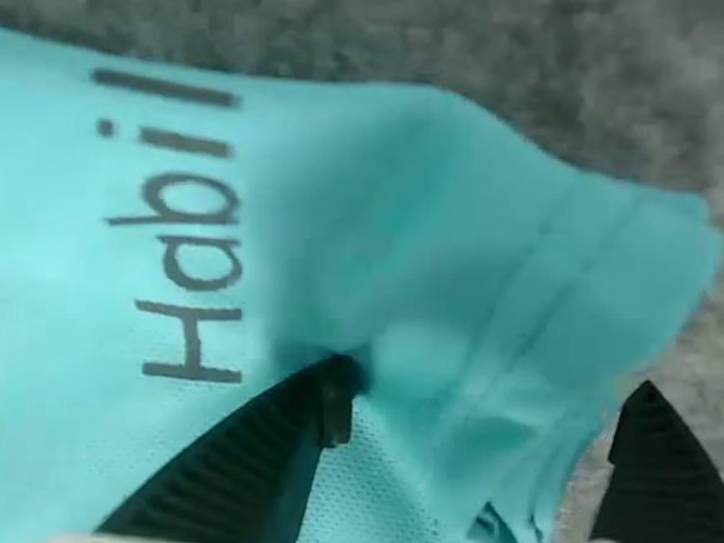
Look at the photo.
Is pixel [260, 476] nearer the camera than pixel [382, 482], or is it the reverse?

Pixel [260, 476]

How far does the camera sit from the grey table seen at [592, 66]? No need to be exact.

About 91 millimeters

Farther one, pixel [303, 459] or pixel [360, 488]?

Pixel [360, 488]

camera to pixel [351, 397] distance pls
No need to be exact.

About 124 millimeters

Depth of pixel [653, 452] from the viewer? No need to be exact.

About 96 millimeters

